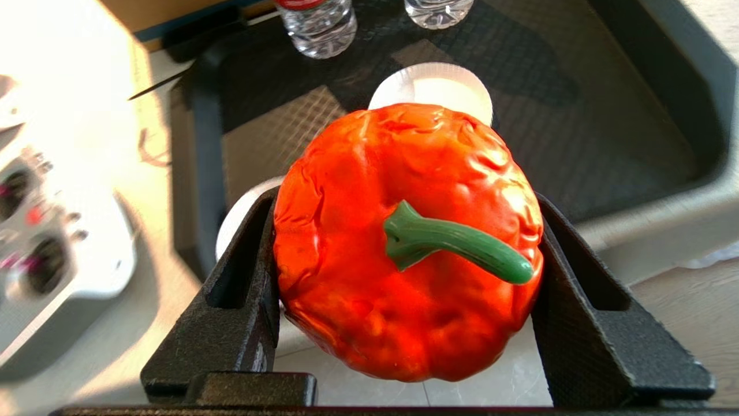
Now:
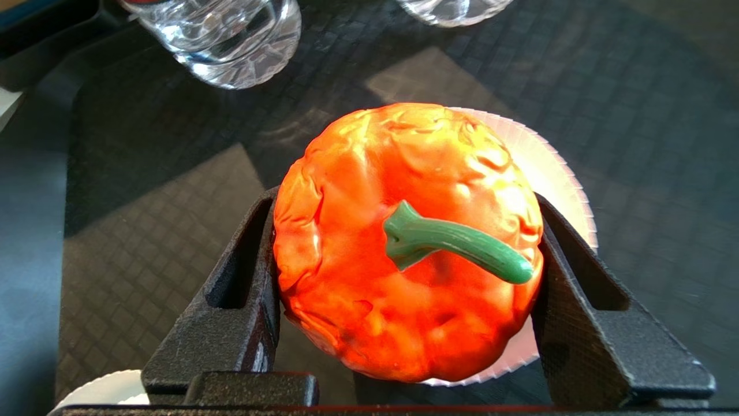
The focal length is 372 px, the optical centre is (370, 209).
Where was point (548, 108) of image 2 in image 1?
[479, 66]
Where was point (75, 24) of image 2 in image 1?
[223, 24]
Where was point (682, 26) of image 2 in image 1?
[540, 31]
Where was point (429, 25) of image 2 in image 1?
[423, 28]
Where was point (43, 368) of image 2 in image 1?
[220, 192]
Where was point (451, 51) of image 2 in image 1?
[433, 41]
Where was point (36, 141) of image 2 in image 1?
[205, 84]
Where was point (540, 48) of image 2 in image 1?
[476, 39]
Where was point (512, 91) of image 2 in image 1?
[463, 58]
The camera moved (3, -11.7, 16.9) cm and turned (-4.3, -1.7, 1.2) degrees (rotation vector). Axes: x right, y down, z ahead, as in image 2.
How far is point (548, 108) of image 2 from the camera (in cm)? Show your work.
Same point in image 1: (479, 66)
Lens distortion: small
With the camera's turn undone = (479, 66) rotated by (4.3, 1.7, -1.2) degrees = (491, 29)
Disparity in y = 29 - 108 = -79 px
Pixels from centre = 29 - 209 = -180 px
Depth = (focal length · move down - pixels from centre · move ahead) / disparity = (372 · (-11.7) - (-180) · 16.9) / (-79) = (-4352.4 - (-3042)) / (-79) = -1310.4 / (-79) = 16.6 cm
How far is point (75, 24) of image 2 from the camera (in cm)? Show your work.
Same point in image 1: (223, 24)
Lens distortion: small
With the camera's turn undone = (223, 24) rotated by (4.3, 1.7, -1.2) degrees = (226, -7)
Disparity in x = 226 - 75 = 151 px
Pixels from centre = 226 - 370 = -144 px
Depth = (focal length · move right - pixels from centre · move ahead) / disparity = (372 · 3 - (-144) · 16.9) / 151 = (1116 - (-2433.6)) / 151 = 3549.6 / 151 = 23.5 cm
